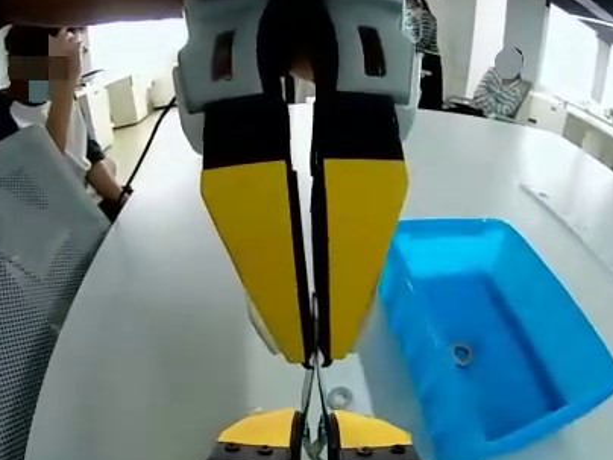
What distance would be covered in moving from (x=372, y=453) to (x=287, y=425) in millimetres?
30

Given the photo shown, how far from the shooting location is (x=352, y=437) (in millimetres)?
81

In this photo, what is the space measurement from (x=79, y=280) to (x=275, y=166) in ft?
1.003

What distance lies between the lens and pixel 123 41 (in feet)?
11.000

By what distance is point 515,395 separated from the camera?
0.503ft

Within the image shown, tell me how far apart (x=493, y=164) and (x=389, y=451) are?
54.7 centimetres

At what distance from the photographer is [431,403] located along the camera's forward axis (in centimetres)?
14.1

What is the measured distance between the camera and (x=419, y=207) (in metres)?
0.350

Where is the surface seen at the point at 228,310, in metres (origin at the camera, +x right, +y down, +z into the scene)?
(-0.057, 0.057, 0.222)

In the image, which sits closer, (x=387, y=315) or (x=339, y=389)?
(x=339, y=389)

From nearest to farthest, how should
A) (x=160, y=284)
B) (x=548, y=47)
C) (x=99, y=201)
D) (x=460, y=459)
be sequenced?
(x=460, y=459) → (x=160, y=284) → (x=99, y=201) → (x=548, y=47)

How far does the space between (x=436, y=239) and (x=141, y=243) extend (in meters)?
0.270

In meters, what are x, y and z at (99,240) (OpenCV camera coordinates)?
(-0.233, 0.005, 0.307)

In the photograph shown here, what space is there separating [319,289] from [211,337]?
15.8cm

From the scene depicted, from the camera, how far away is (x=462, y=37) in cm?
346.5

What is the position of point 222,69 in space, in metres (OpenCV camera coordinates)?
(-0.025, -0.048, 0.084)

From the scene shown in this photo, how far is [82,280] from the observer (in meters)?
0.272

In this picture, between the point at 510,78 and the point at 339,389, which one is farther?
the point at 510,78

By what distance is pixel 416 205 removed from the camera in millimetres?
352

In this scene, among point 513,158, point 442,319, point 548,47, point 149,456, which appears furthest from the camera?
point 548,47

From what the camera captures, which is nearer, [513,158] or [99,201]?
[513,158]

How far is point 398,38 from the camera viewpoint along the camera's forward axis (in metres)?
0.090

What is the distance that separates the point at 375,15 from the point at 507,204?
0.371 m
